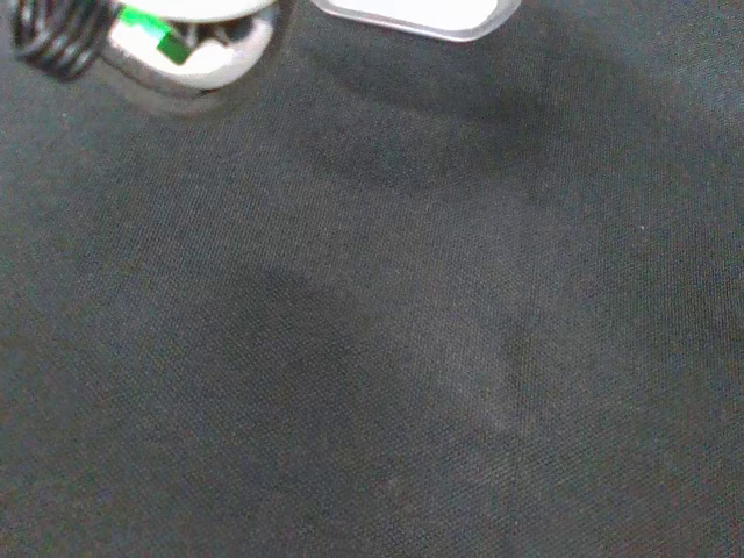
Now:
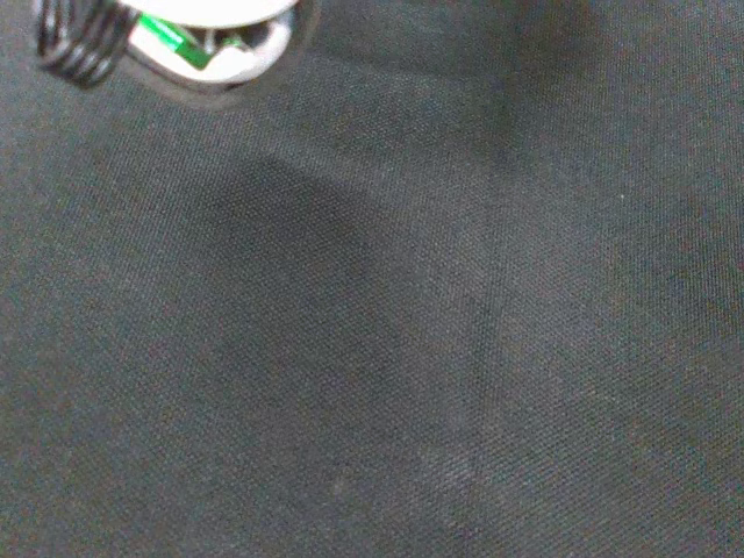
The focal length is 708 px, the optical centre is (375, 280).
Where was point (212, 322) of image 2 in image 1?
[278, 334]
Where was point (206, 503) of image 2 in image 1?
[276, 494]
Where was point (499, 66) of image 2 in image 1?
[529, 110]
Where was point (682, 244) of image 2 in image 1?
[698, 271]
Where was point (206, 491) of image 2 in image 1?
[276, 483]
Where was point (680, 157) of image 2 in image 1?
[694, 193]
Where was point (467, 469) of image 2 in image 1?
[508, 468]
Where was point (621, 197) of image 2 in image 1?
[641, 228]
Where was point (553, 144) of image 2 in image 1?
[580, 180]
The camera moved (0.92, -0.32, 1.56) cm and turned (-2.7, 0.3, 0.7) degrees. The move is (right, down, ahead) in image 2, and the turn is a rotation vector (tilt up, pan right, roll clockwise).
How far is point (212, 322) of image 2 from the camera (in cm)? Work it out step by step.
Same point in image 1: (278, 334)
Lens distortion: small
Corrected for the turn = (278, 334) rotated by (2.7, -0.3, -0.7) degrees = (275, 302)
Disparity in x = 275 - 212 = 63 px
Pixels from centre = 275 - 375 = -100 px
Depth = (focal length · move right - pixels from centre · move ahead) / disparity = (708 · 0.92 - (-100) · 1.56) / 63 = (651.36 - (-156)) / 63 = 807.36 / 63 = 12.8 cm
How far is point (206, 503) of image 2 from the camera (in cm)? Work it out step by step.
Same point in image 1: (276, 494)
Lens distortion: small
Corrected for the turn = (276, 494) rotated by (2.7, -0.3, -0.7) degrees = (276, 459)
Disparity in x = 276 - 206 = 70 px
Pixels from centre = 276 - 375 = -99 px
Depth = (focal length · move right - pixels from centre · move ahead) / disparity = (708 · 0.92 - (-99) · 1.56) / 70 = (651.36 - (-154.44)) / 70 = 805.8 / 70 = 11.5 cm
